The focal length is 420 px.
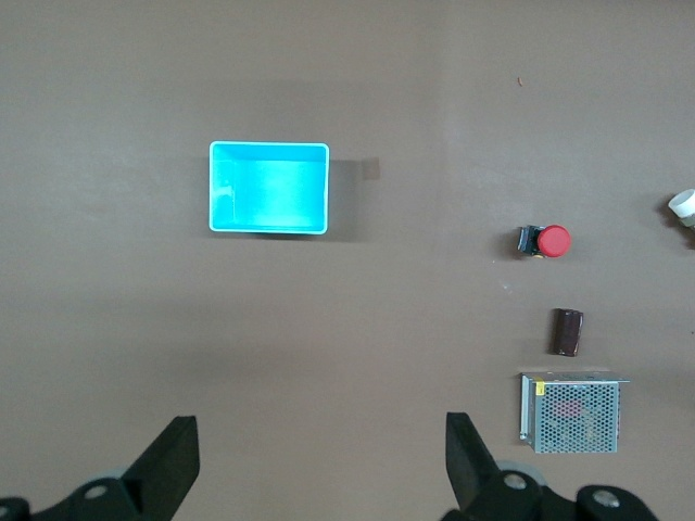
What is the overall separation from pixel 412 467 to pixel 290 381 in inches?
8.41

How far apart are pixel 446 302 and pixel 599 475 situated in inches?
13.21

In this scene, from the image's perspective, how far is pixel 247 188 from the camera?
574mm

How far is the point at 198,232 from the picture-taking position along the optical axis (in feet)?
1.91

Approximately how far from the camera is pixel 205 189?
0.58m

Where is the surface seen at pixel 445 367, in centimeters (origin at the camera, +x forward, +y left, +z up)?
(58.8, -13.3, -14.3)

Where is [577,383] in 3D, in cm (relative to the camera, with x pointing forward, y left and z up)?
(55.4, -30.0, -15.7)

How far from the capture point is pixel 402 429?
1.955ft

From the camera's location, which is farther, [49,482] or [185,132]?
[49,482]

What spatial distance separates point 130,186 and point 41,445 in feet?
1.31

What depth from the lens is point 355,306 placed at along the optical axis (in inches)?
23.00

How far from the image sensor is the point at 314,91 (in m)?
0.56

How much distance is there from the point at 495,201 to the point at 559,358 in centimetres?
23.8

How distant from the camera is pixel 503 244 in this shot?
1.885ft

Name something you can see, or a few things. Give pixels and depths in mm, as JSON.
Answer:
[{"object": "red button", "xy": [552, 242], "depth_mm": 497}]

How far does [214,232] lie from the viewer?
580mm

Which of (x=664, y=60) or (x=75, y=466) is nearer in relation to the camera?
(x=664, y=60)
